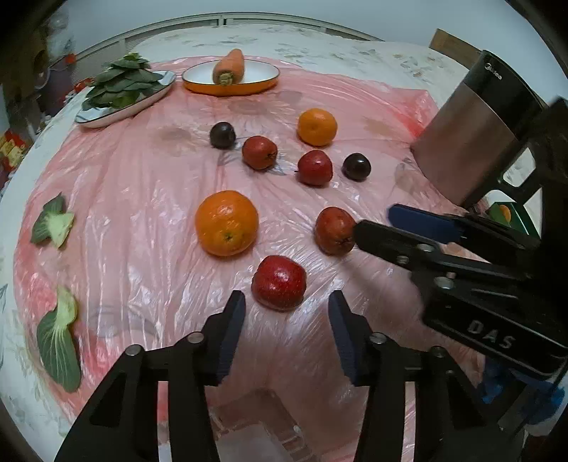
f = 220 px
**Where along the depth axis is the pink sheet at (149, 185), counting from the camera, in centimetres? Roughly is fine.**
Maybe 16cm.

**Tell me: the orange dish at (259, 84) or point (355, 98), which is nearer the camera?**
The orange dish at (259, 84).

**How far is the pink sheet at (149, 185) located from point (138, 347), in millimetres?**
139mm

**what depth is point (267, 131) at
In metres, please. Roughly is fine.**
Roughly 0.22m from the viewpoint.

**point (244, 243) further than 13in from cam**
no

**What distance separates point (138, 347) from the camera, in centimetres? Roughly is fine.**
Close to 7cm.

